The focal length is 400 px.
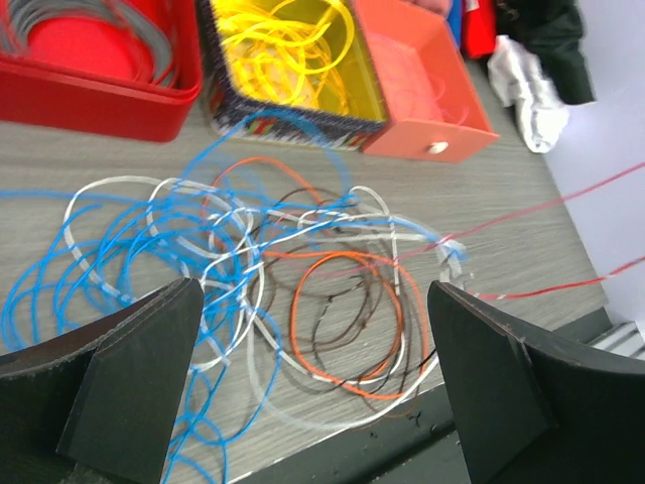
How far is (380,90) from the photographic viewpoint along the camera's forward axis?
405 mm

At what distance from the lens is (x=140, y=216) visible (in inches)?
10.98

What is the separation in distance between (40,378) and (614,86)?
0.872 metres

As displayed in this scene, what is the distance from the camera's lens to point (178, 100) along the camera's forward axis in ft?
0.884

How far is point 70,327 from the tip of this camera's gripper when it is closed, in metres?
0.172

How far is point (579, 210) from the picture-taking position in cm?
71.6

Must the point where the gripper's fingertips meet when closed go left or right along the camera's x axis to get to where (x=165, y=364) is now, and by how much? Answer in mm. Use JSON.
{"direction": "left", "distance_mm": 43}

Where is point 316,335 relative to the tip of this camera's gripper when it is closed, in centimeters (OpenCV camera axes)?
(-0.2, 5.6, 17.4)

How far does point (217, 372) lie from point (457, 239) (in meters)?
0.330

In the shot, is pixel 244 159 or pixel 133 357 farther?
pixel 244 159

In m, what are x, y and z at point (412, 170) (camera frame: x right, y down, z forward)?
(0.109, -0.089, 0.480)

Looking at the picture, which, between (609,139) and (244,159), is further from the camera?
(609,139)

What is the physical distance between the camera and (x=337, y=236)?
0.374 meters

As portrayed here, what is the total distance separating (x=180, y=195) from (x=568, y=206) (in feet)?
2.306

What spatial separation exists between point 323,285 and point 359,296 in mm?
40

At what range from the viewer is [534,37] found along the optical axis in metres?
0.622

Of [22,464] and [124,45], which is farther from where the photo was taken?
[124,45]

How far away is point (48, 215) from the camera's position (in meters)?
0.248

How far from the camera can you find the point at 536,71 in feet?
2.111

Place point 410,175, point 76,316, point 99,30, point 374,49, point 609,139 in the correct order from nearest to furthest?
1. point 76,316
2. point 99,30
3. point 410,175
4. point 374,49
5. point 609,139

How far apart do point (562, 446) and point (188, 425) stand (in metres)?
0.233

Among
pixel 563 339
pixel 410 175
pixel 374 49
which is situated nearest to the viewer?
pixel 563 339

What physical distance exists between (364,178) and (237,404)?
260 millimetres

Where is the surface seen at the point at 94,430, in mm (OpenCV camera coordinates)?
(-46, 37, 79)

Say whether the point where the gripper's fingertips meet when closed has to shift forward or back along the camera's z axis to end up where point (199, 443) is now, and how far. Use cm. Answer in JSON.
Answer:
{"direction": "forward", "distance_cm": 9.9}

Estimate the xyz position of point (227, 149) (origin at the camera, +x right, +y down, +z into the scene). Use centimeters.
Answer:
(-8.3, -8.2, 34.2)

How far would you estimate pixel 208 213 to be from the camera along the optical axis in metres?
0.309
